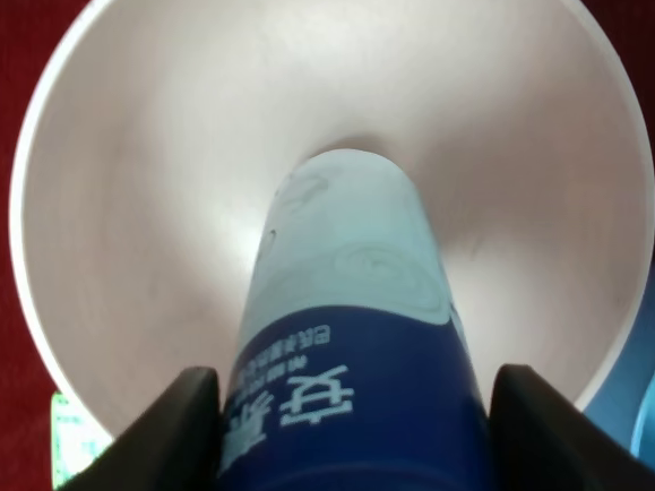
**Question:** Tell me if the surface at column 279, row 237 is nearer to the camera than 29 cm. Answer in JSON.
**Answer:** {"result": true}

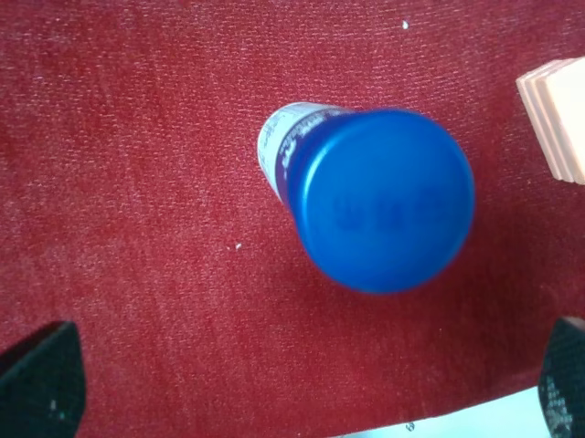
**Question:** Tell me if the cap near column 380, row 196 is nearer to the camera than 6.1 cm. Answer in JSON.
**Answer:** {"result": false}

